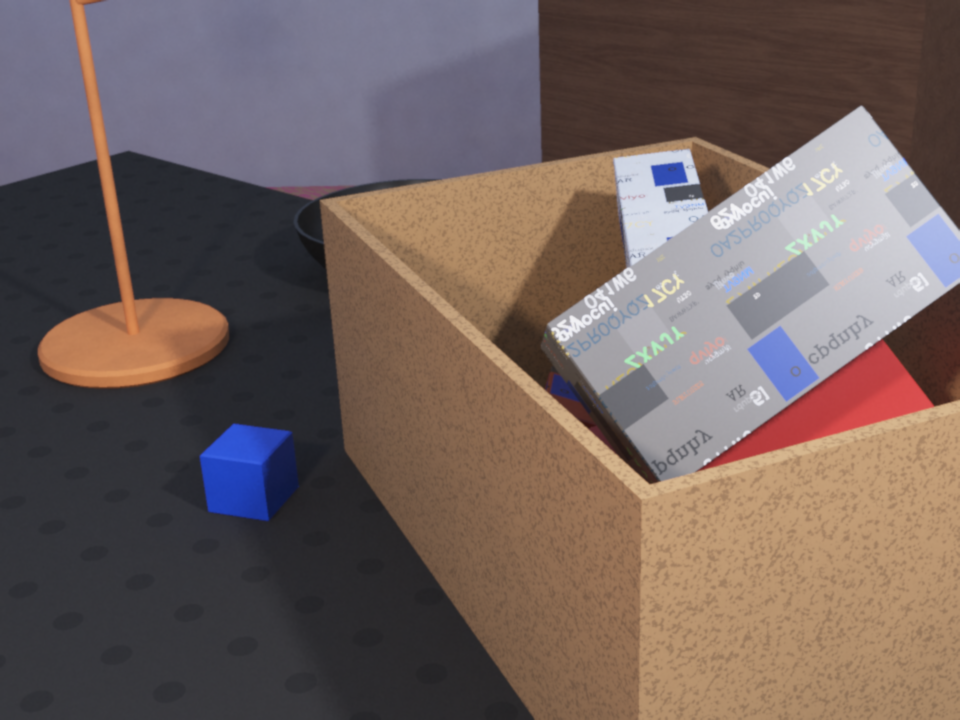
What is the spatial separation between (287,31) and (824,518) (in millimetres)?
3071

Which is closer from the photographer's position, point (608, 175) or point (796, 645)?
point (796, 645)

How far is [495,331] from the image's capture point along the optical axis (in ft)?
2.725

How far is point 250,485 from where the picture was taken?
0.745m

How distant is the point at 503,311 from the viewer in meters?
0.827

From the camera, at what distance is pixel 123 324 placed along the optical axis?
99.7cm

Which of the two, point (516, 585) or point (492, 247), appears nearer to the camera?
point (516, 585)

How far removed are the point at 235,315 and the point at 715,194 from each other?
16.55 inches

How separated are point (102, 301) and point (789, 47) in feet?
2.853

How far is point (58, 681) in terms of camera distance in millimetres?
627

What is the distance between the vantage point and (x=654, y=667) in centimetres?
47.1

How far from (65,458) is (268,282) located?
1.031 ft

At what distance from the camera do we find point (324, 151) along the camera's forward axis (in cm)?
347.0

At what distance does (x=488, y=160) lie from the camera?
344.6cm

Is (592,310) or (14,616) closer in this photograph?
(592,310)

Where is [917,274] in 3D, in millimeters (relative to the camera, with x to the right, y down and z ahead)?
(190, -37, 551)

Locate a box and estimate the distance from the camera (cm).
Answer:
(756,301), 55.0 cm

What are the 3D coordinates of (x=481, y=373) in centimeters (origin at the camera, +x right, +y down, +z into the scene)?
(0.1, 0.6, 55.9)
